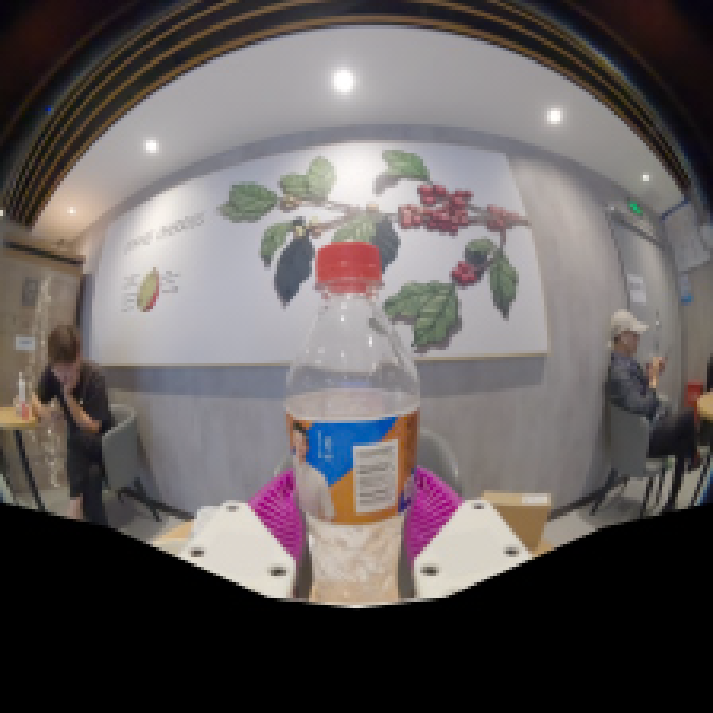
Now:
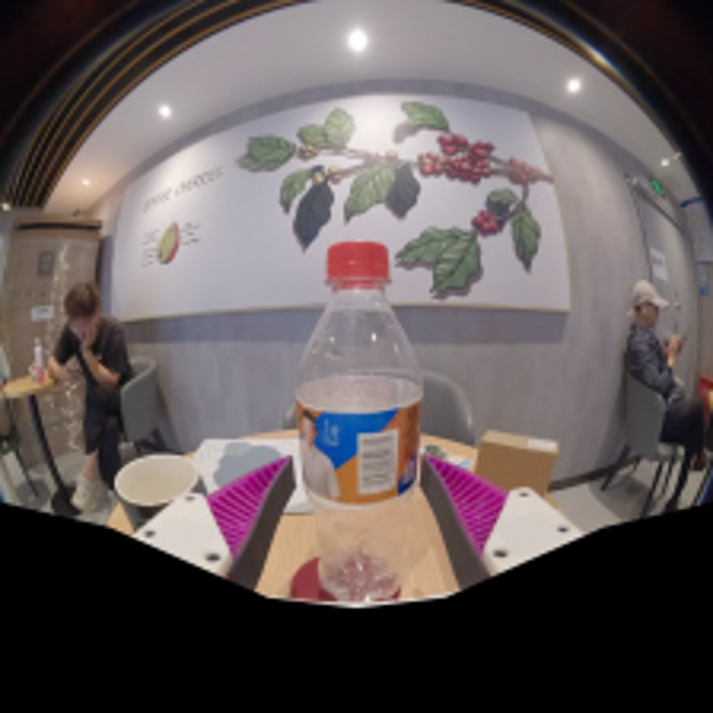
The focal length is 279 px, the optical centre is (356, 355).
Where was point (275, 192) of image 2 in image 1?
[256, 244]
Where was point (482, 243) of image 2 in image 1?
[460, 295]
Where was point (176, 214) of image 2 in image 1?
[157, 260]
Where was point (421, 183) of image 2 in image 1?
[401, 236]
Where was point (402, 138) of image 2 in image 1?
[383, 189]
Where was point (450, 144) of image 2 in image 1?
[429, 195]
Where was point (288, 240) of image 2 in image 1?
[268, 295]
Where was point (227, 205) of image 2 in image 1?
[208, 255]
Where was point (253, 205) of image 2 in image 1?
[233, 256]
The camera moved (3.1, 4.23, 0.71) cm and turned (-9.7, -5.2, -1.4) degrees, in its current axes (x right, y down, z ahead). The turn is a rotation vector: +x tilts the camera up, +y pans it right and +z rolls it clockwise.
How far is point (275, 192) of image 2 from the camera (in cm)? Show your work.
Match in image 1: (256, 244)
Lens distortion: too large to triangulate
Depth: about 120.3 cm
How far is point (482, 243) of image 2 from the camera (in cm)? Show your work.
Match in image 1: (460, 295)
Lens distortion: too large to triangulate
Depth: about 108.3 cm
